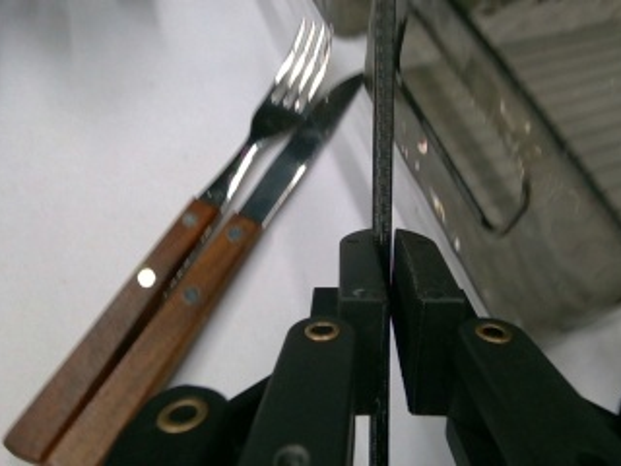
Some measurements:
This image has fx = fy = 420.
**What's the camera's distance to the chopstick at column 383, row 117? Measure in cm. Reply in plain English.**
The chopstick at column 383, row 117 appears at a camera distance of 11 cm.

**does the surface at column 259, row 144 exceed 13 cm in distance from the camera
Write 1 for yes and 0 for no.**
1

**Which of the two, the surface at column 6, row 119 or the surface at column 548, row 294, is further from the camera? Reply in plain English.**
Of the surface at column 6, row 119 and the surface at column 548, row 294, the more remote from the camera is the surface at column 6, row 119.

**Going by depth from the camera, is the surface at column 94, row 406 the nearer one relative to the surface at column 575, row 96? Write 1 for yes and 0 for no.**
1

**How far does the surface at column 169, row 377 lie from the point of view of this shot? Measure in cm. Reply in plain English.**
From the look of it, the surface at column 169, row 377 is 15 cm from the camera.

